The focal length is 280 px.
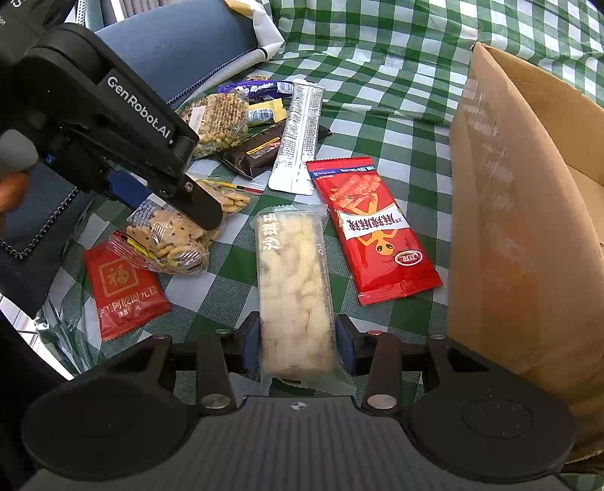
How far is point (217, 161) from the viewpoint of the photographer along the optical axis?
10.64 inches

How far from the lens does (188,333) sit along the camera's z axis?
17.2cm

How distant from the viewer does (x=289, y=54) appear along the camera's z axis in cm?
43.7

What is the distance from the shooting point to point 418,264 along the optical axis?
0.190 meters

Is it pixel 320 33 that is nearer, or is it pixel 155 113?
pixel 155 113

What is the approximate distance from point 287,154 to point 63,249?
240mm

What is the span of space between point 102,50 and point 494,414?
156mm

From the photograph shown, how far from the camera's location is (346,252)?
0.658 feet

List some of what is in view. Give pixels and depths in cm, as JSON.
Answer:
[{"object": "cardboard box", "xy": [521, 227], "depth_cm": 9.4}, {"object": "long pale rice-cake pack", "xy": [295, 291], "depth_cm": 14.3}, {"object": "red snack packet", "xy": [372, 230], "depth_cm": 20.6}, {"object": "small red packet", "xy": [127, 291], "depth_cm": 17.1}]

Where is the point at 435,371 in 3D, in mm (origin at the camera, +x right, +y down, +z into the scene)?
(38, 33, 67)

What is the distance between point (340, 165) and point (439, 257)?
119mm

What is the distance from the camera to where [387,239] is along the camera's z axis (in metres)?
0.202

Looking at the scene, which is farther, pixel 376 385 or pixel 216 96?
pixel 216 96

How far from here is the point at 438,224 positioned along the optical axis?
0.720 feet

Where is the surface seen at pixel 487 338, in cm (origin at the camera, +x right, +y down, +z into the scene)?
(8.6, 3.9, 10.4)

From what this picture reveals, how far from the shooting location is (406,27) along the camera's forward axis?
35.8 cm

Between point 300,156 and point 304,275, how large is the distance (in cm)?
14.3

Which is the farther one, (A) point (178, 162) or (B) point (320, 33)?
(B) point (320, 33)
